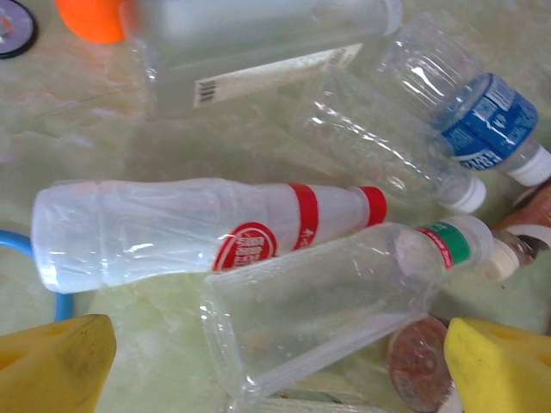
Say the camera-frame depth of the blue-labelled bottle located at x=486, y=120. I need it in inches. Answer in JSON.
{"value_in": 9.4}
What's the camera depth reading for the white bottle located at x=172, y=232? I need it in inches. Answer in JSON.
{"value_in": 6.6}
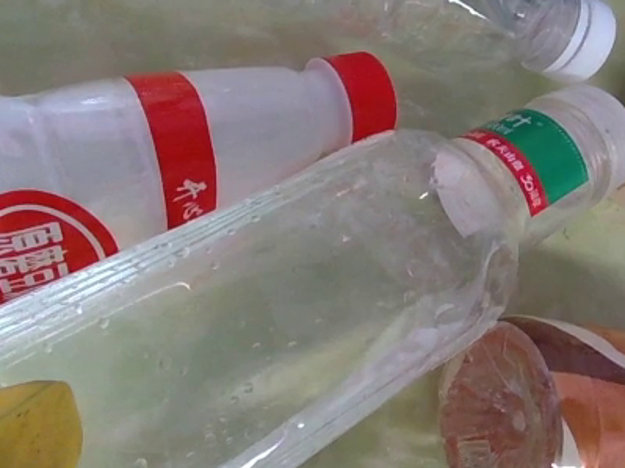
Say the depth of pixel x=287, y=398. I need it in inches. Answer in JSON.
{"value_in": 5.1}
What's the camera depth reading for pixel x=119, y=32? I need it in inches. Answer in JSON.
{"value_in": 7.7}
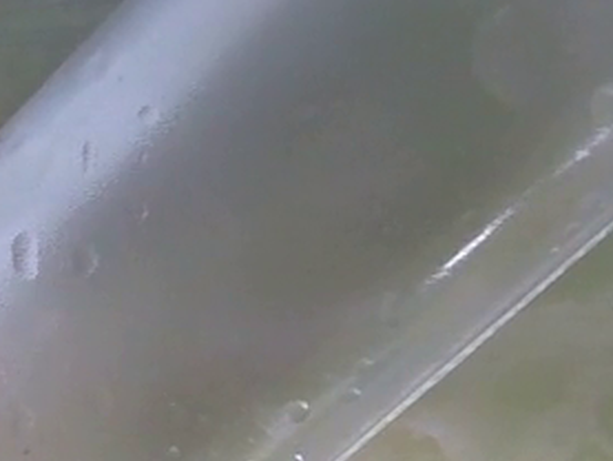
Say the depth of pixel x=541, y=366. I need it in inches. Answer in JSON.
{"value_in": 5.4}
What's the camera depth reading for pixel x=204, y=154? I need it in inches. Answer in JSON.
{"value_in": 3.8}
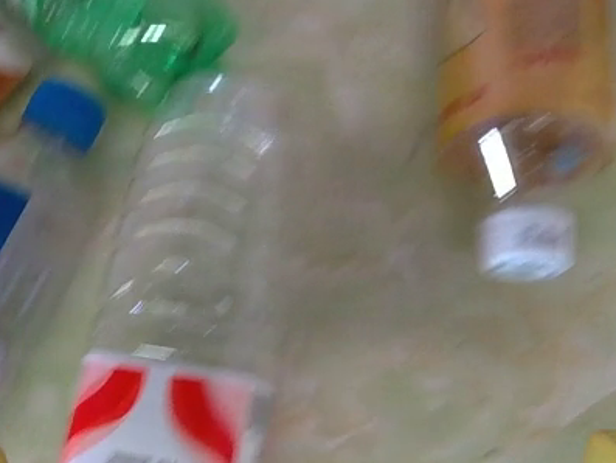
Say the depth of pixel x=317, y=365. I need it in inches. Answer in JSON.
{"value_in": 9.5}
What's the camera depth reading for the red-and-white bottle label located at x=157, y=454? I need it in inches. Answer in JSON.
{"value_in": 6.9}
